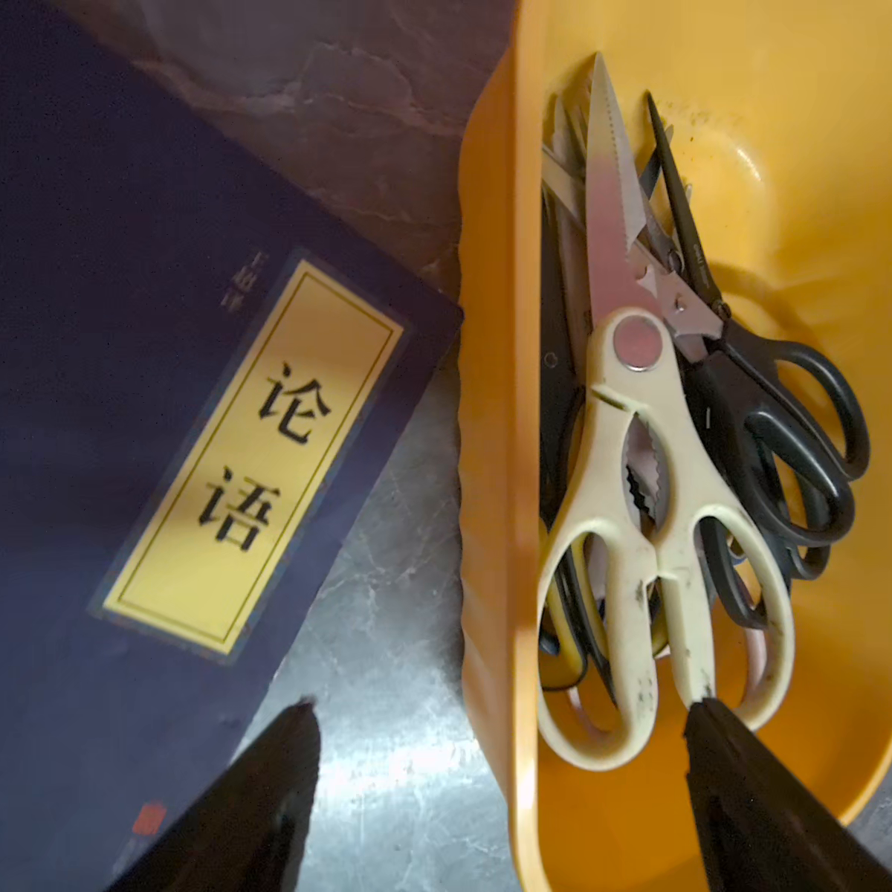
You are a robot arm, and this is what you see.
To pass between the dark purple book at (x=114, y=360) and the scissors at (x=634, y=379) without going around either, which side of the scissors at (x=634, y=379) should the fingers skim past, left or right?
Left.
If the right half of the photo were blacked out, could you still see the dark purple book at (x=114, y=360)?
Yes.
